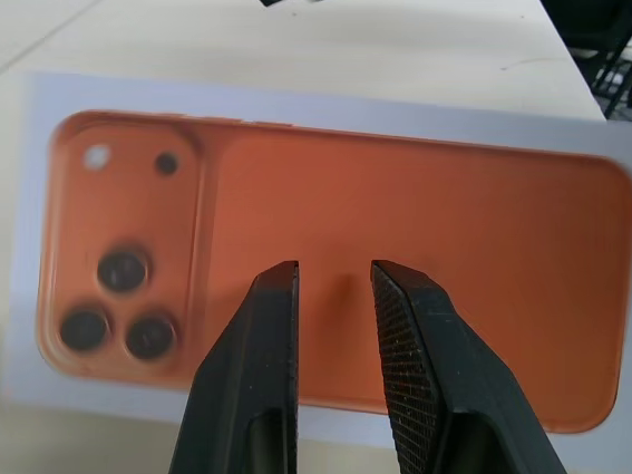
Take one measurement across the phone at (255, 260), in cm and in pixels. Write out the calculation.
True size ~ 14.9 cm
Opposite edges: (44, 238), (626, 299)
Size in the image = sqrt((626 - 44)**2 + (299 - 238)**2) = 585 px
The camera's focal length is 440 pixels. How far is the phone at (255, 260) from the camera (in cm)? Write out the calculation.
Distance from the camera = focal length * true size / size in the image = 440 * 14.9 / 585 = 11.2 cm
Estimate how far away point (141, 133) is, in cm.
11.4
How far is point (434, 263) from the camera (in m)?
0.111
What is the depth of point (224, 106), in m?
0.112
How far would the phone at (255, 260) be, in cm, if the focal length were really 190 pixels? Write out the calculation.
Distance from the camera = focal length * true size / size in the image = 190 * 14.9 / 585 = 4.8 cm
